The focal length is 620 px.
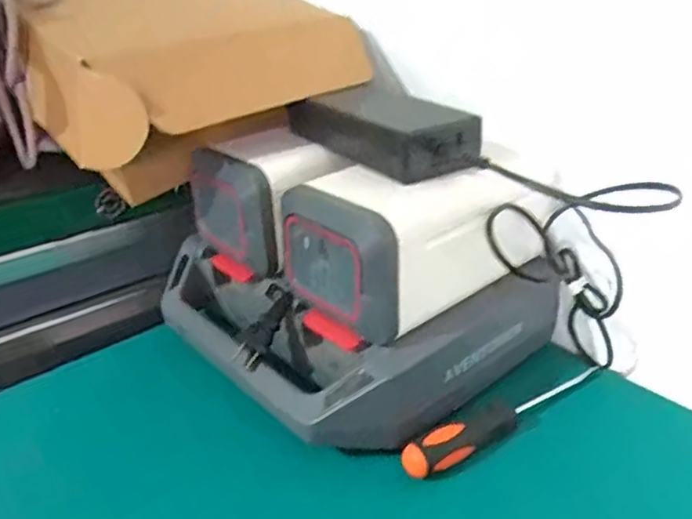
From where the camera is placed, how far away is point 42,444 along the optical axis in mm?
537

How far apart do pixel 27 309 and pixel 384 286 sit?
0.380 m

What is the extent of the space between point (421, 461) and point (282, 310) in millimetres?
150

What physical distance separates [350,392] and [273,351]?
0.307 feet

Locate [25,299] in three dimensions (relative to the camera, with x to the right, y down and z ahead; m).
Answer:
(-0.301, 0.037, 0.577)

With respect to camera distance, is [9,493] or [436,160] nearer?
[436,160]

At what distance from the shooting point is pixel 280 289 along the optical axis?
49.4 cm

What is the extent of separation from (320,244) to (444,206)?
0.287ft

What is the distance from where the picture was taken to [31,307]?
1.915 ft

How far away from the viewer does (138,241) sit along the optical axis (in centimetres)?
61.5

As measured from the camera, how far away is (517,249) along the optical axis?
18.16 inches

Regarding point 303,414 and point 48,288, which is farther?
point 48,288

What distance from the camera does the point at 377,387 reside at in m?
0.398

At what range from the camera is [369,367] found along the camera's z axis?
40.5 centimetres

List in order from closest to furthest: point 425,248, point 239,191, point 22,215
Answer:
point 425,248 → point 239,191 → point 22,215

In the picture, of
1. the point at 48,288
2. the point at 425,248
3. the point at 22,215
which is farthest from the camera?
the point at 48,288

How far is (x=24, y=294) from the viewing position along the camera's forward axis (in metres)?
0.575

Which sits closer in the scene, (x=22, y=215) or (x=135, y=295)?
(x=22, y=215)

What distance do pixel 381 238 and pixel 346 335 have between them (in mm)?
98

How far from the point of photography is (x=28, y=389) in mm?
520

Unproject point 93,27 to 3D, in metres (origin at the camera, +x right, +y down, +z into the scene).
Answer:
(-0.260, -0.239, 0.633)

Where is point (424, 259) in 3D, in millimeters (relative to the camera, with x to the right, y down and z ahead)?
(52, 0, 405)

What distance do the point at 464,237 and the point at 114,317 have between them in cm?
39.8
